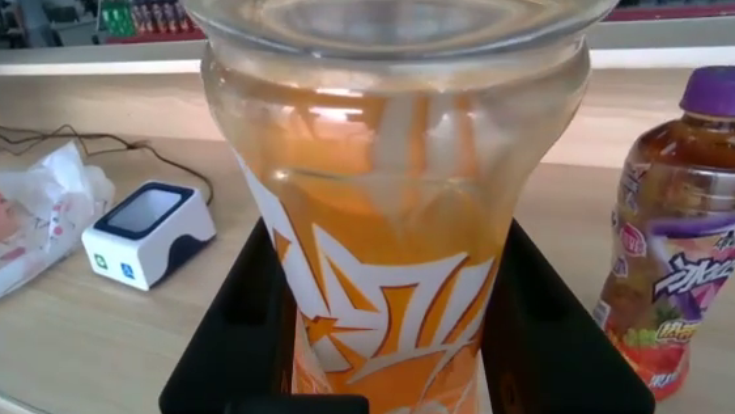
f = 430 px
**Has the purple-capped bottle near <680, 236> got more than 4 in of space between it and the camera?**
yep

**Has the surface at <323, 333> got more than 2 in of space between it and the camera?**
yep

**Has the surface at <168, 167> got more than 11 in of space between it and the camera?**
yep

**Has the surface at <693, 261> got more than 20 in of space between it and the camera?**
nope

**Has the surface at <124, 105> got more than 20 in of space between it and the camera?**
yep

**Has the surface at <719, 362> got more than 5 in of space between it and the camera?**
yep

